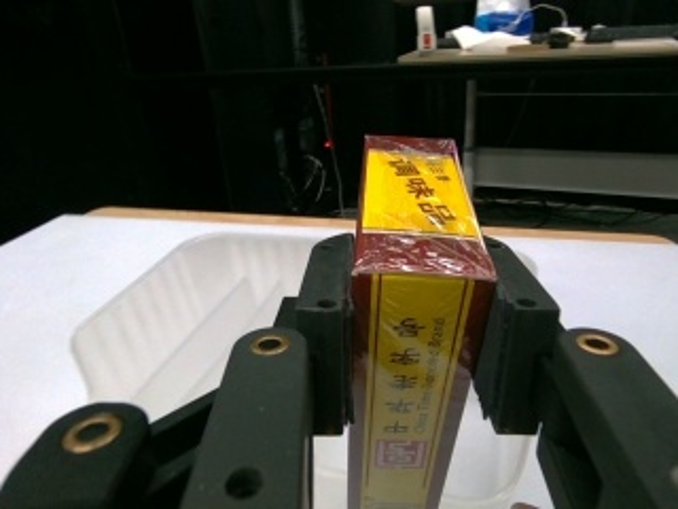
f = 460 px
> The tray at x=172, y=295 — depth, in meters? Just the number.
0.319
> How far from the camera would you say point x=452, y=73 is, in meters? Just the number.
1.037
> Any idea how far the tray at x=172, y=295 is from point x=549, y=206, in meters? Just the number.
1.961
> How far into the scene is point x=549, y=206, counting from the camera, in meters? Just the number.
1.966
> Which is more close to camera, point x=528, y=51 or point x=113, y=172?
point x=528, y=51
